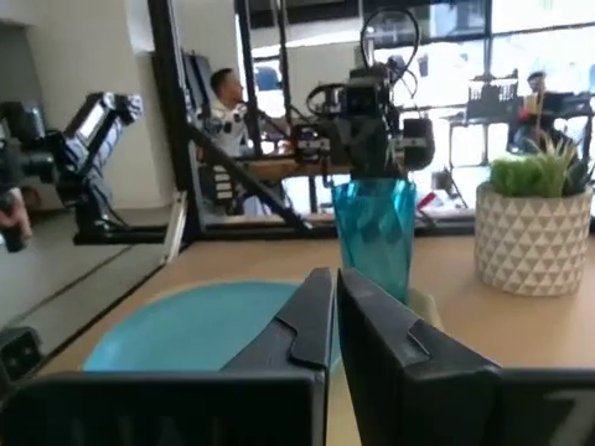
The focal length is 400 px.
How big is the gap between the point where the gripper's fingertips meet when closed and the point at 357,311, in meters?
0.027

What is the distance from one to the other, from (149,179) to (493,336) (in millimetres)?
3771

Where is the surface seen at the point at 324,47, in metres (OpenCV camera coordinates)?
(0.232, -1.526, 3.524)

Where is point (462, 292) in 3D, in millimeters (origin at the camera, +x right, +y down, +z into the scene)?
(226, 96, 549)

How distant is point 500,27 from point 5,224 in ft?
14.477

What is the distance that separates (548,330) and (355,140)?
30.7cm

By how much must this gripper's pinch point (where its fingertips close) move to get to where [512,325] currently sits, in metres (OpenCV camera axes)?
(0.236, 0.099, 0.351)

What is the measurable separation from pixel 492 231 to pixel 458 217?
307mm

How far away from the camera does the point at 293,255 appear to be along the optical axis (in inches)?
29.04

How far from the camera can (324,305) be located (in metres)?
0.081

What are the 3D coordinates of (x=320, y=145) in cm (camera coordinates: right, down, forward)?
(3.0, -10.3, 53.8)

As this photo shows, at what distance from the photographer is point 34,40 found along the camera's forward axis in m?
3.704

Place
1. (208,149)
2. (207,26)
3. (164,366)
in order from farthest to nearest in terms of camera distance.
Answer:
(207,26) → (208,149) → (164,366)

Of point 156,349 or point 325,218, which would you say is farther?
point 325,218

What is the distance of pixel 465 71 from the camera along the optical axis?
3.874m

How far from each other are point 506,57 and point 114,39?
3675mm

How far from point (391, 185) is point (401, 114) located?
103 mm

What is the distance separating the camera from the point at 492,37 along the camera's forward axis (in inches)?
150.84

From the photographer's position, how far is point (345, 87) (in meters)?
0.520

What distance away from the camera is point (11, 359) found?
0.421 metres

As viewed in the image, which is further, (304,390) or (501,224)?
(501,224)

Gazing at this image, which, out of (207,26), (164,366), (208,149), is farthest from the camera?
(207,26)

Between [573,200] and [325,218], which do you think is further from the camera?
[325,218]

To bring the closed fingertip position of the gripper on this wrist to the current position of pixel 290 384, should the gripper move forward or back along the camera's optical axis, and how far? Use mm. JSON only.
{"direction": "back", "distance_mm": 73}

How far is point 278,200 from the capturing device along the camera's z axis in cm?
81.6

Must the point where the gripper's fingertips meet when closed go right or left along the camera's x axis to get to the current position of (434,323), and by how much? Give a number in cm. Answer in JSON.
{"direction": "right", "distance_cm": 14.2}

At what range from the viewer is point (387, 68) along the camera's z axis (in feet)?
1.790
